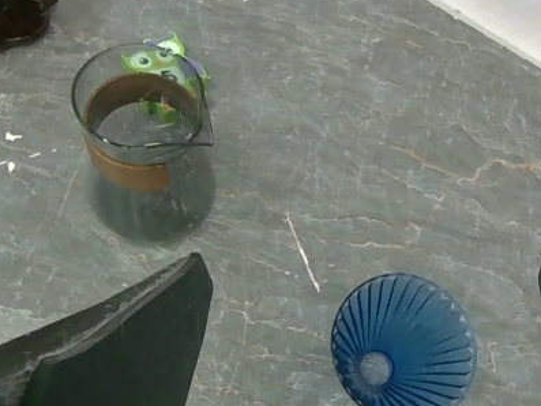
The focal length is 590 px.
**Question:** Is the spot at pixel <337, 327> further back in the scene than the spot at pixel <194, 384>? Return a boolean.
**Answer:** false

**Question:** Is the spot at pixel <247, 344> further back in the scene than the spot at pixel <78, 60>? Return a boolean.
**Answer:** false

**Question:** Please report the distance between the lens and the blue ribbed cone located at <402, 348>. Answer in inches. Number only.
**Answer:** 16.2

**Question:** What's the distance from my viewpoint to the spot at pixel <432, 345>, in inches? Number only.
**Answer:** 15.2

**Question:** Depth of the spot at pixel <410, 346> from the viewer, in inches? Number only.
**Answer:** 15.9

